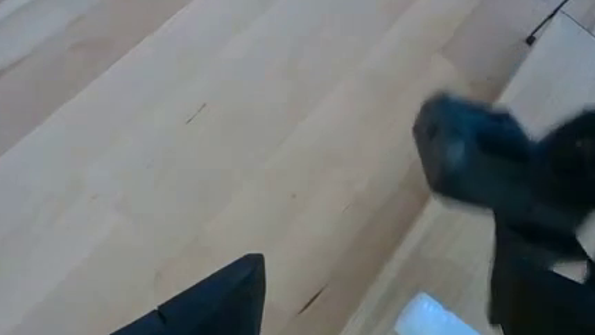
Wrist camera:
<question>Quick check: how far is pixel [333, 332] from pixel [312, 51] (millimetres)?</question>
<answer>238 millimetres</answer>
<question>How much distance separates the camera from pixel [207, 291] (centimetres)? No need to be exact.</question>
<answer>8 centimetres</answer>
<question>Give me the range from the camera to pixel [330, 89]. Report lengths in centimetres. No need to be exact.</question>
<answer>39 centimetres</answer>
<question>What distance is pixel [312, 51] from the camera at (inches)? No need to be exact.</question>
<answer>16 inches</answer>
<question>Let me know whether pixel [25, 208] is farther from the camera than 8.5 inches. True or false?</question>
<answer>True</answer>
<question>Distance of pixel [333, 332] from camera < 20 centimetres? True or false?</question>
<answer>False</answer>
